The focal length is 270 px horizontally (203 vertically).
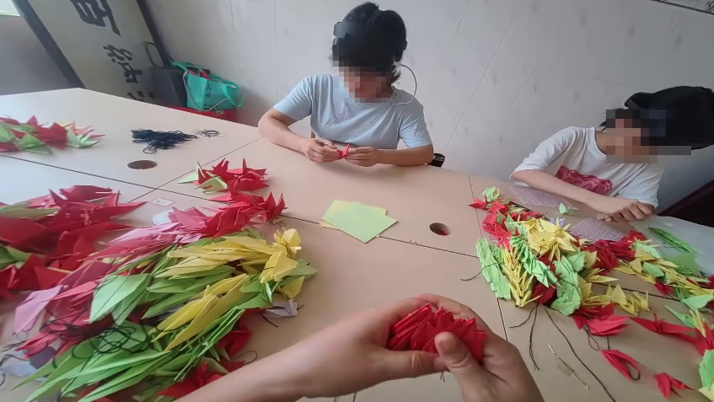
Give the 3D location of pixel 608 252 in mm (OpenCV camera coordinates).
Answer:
(631, 172, 597)

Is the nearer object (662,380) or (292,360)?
(292,360)

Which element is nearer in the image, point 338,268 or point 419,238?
point 338,268

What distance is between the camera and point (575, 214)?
760 millimetres

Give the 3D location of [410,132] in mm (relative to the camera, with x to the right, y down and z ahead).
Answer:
(187, -309, 920)

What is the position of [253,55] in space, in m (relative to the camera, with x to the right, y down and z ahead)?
(-0.613, -1.146, 1.739)

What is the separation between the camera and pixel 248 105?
6.371 feet

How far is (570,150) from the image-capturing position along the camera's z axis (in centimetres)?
84.8

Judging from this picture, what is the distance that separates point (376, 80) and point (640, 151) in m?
0.841

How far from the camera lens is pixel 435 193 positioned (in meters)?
0.764

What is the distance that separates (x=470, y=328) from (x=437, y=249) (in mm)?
372

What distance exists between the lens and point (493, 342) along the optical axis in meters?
0.181

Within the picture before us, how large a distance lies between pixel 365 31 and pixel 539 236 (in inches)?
28.76

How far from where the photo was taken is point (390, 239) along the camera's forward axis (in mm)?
545

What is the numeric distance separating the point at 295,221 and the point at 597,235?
843mm

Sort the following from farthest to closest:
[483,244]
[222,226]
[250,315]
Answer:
[483,244], [222,226], [250,315]

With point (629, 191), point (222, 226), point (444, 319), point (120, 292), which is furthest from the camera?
point (629, 191)

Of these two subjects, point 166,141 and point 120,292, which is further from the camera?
point 166,141

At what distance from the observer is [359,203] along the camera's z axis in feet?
2.104

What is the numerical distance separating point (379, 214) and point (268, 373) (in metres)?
0.466

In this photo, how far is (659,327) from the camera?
42.1 centimetres

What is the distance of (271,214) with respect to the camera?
21.06 inches

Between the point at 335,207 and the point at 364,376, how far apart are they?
0.473 meters
